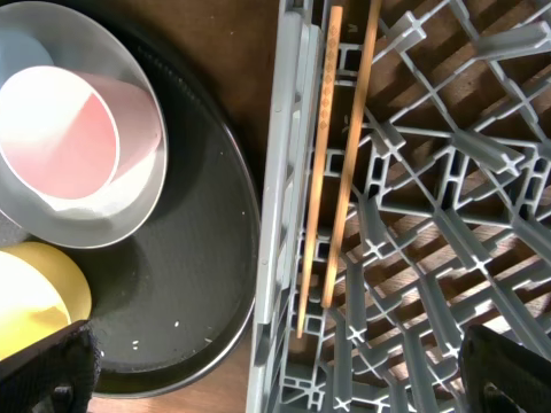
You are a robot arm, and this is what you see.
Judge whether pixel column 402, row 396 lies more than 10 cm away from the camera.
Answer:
Yes.
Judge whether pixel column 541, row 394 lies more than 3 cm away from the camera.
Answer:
Yes.
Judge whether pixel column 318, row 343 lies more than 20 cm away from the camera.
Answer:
Yes.
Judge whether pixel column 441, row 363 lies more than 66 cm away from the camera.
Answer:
No.
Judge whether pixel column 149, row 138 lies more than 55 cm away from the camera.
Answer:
No.
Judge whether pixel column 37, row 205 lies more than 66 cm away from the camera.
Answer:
No.
